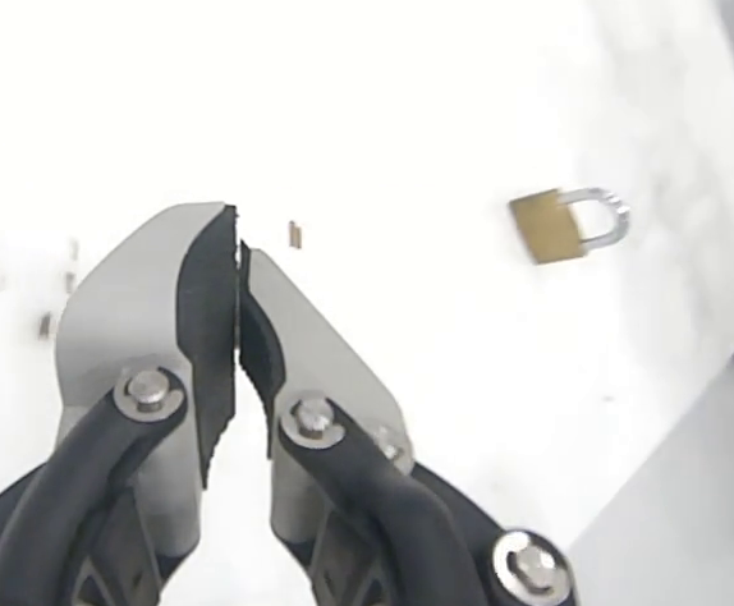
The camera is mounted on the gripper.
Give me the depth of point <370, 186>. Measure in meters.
0.327 m
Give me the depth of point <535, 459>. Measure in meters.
0.392 m
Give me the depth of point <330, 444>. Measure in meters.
0.087 m
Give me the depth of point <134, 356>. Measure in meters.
0.091 m
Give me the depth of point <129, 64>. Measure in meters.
0.243 m
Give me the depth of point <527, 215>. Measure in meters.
0.397 m
